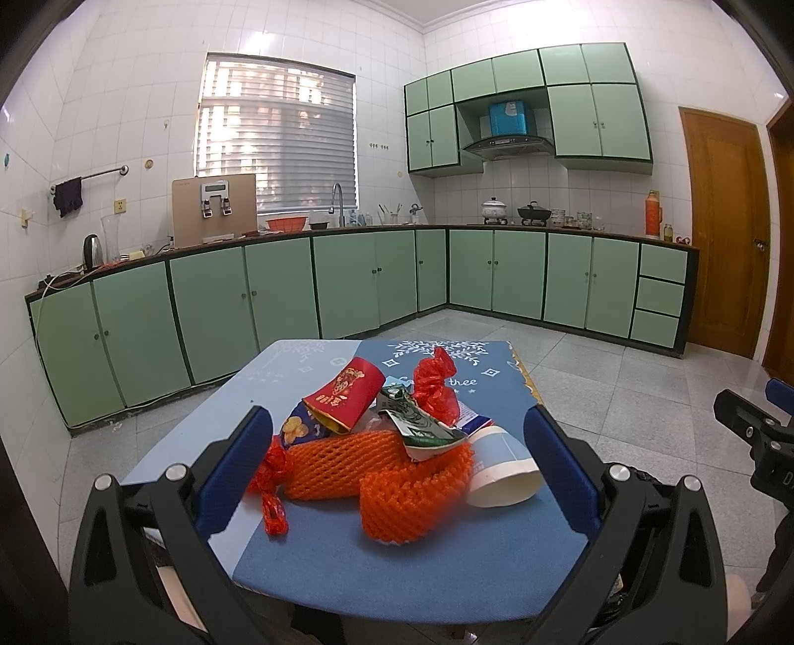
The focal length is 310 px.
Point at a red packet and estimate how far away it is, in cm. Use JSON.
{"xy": [348, 397], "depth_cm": 31.0}
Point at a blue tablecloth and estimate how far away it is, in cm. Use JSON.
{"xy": [397, 561], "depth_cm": 20.0}
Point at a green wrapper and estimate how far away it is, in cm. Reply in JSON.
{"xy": [422, 429], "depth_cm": 25.8}
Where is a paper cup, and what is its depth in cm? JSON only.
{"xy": [501, 472], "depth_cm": 24.0}
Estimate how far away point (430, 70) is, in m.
2.769
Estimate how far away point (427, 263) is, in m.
2.572
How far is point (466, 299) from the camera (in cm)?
274.3
